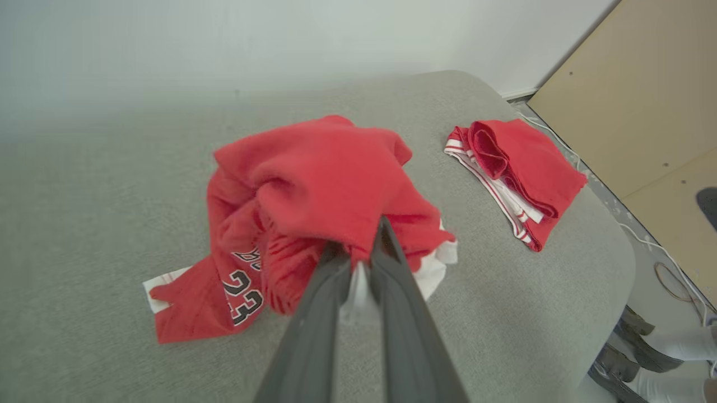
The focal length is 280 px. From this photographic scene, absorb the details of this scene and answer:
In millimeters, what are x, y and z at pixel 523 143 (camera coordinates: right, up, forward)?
(246, 73, 394)

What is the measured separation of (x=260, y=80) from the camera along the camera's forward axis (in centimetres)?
45.4

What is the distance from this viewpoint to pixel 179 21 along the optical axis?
1.072 feet

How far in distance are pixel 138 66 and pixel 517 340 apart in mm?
546

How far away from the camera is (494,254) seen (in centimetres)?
30.1

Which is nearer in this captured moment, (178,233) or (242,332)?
(242,332)

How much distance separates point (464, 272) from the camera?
0.28 metres

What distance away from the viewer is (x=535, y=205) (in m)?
0.34

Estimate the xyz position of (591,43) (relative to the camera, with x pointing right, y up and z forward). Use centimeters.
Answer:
(93.4, 59.2, 102.3)

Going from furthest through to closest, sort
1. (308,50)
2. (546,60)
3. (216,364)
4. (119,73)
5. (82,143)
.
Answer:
(546,60)
(308,50)
(119,73)
(82,143)
(216,364)

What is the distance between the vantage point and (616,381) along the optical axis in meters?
0.59

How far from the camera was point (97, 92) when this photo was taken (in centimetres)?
33.6

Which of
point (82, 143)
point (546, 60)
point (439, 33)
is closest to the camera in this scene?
point (82, 143)

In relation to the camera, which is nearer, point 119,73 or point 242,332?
point 242,332

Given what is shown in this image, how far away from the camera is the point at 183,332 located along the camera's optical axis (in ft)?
0.59

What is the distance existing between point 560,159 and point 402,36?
370mm

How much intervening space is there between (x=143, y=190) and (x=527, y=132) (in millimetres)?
504

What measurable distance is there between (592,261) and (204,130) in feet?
1.70

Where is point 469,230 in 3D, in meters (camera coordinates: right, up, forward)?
(0.129, -0.043, 0.307)

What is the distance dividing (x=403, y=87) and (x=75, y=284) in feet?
1.52

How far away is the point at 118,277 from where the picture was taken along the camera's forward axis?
193 mm

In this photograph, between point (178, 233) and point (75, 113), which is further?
point (75, 113)

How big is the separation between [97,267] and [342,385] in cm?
20.1
